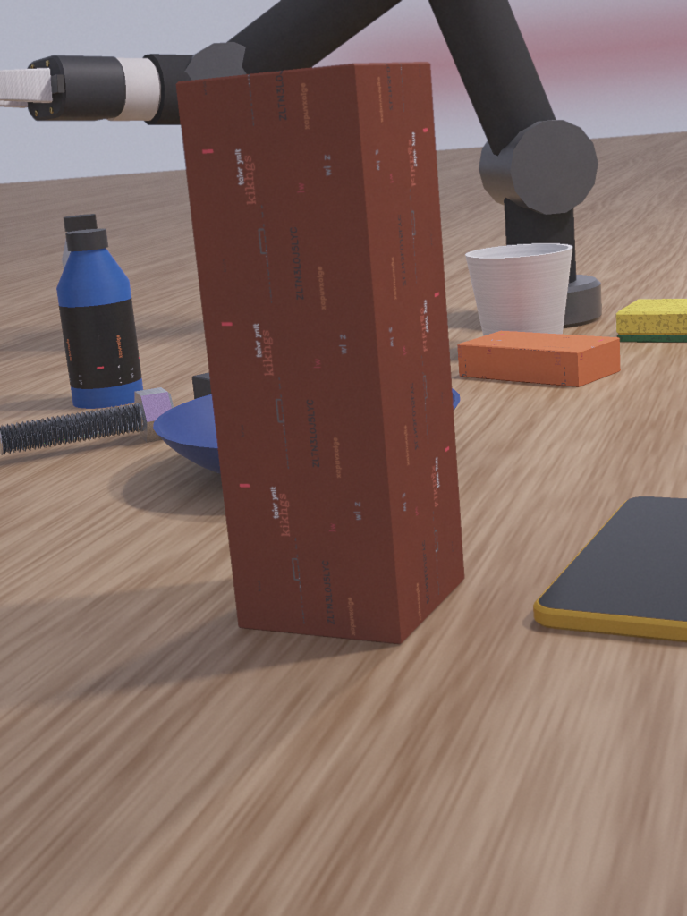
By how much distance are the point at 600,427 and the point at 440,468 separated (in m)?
0.288

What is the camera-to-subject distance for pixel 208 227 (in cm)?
48.6

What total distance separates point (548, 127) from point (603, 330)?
175 millimetres

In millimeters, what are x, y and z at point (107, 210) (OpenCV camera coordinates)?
(-596, -625, 3314)

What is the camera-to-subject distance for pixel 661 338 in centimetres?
102.9

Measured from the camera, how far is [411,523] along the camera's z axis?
505 millimetres

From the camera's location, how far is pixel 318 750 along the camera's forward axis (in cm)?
42.4

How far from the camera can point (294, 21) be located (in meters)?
1.098

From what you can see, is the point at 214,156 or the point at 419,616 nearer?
the point at 214,156

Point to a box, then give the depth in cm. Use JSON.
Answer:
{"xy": [327, 343], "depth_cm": 47.8}

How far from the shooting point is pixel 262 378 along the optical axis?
0.494 meters

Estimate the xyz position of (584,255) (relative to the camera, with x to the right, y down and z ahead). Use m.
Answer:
(0.295, -0.248, 1.604)

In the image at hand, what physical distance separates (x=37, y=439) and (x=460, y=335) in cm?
43.6

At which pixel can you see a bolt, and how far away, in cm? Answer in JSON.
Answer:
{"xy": [89, 424], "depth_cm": 84.2}

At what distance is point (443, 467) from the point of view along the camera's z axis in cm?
53.4

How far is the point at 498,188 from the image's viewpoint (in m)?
1.136

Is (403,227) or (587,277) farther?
(587,277)

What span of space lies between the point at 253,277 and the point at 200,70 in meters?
0.689

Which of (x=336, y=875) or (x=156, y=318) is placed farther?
(x=156, y=318)
